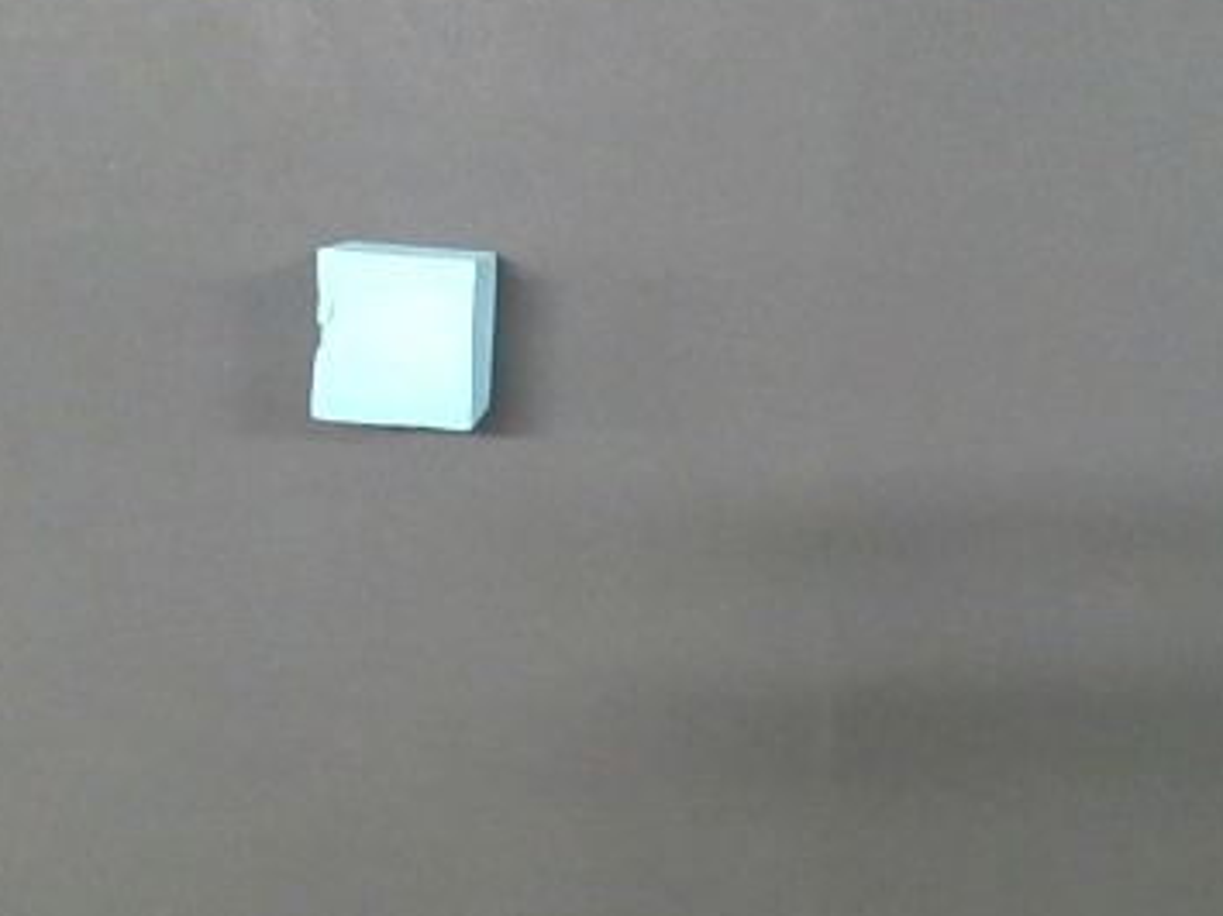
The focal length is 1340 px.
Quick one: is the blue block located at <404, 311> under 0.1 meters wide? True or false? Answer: true
